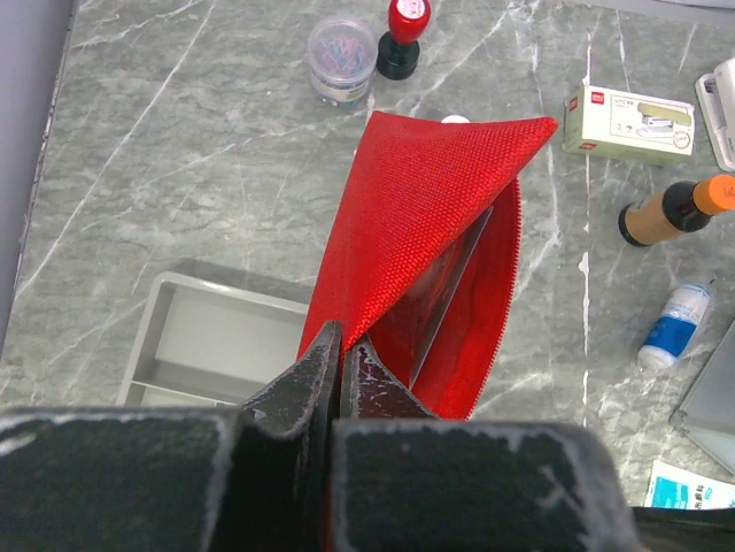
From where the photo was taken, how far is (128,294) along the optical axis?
0.380 metres

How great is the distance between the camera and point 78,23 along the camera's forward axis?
1.349 feet

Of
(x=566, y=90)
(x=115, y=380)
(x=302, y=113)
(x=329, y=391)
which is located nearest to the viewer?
(x=329, y=391)

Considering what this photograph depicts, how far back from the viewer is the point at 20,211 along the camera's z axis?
1.279ft

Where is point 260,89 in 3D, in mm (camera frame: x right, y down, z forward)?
(-100, -178, 421)

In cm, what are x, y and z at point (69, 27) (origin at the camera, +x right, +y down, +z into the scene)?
(-27.7, -23.5, 41.5)

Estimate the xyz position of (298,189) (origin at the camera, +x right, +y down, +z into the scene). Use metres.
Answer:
(-0.062, -0.082, 0.410)

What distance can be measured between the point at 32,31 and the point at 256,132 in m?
0.211

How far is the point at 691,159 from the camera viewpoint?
46.2cm

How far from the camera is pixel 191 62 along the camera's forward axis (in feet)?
1.369

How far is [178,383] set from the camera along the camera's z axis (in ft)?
1.228

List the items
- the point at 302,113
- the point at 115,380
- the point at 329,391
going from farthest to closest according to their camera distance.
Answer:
1. the point at 302,113
2. the point at 115,380
3. the point at 329,391

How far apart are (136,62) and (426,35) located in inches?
11.02

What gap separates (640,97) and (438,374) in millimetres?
390

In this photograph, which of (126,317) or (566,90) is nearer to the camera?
(126,317)

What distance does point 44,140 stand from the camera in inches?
15.50

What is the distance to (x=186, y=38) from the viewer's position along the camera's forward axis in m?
0.420

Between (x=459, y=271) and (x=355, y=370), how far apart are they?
90 mm

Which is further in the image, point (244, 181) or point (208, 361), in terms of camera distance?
point (244, 181)

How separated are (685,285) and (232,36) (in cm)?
48.7

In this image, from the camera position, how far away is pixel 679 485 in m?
0.407

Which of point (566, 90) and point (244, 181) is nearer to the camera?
point (244, 181)

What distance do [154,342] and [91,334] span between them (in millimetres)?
58
